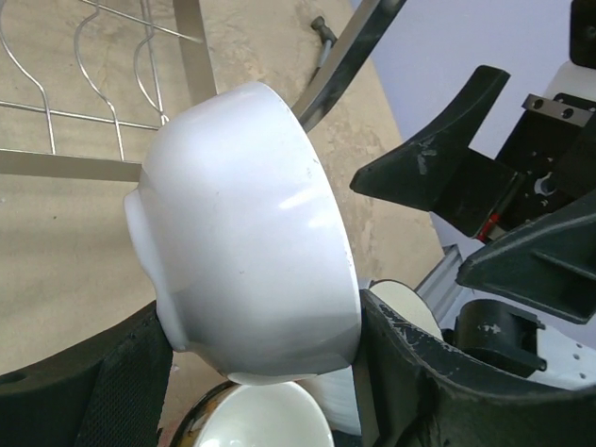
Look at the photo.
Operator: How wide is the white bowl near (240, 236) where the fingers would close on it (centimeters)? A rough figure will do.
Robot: 6 cm.
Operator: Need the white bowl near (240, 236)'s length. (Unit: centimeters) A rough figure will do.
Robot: 9 cm.
